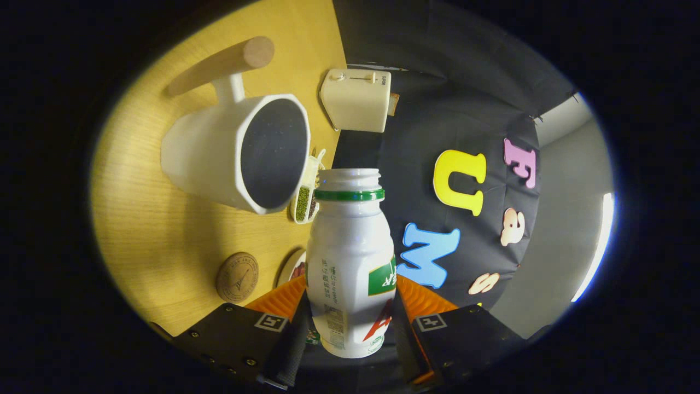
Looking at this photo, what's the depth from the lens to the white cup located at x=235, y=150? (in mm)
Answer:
~56 mm
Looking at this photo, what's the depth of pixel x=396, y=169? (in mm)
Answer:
~658 mm
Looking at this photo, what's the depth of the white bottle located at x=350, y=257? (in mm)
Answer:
~81 mm
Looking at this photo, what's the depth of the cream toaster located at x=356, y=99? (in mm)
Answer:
~315 mm
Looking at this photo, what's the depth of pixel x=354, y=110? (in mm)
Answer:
~363 mm
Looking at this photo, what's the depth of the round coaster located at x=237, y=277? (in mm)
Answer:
~172 mm
